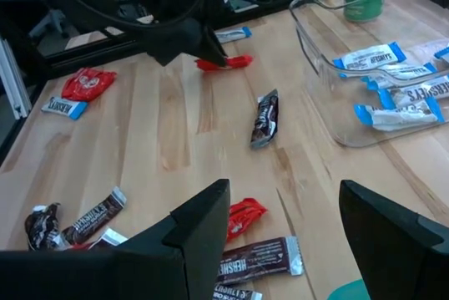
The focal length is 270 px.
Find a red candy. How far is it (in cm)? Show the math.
Position in the image: (89, 82)
Opposite edges: (66, 82), (107, 88)
Span in pixels = √((107 − 66)² + (88 − 82)²) = 41 px
Real span ≈ 7.2 cm
Depth = focal length × real span ÷ span in pixels = 270 × 7.2 ÷ 41 = 47.4 cm
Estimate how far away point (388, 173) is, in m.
0.27
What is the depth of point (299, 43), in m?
0.45
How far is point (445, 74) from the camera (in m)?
0.32
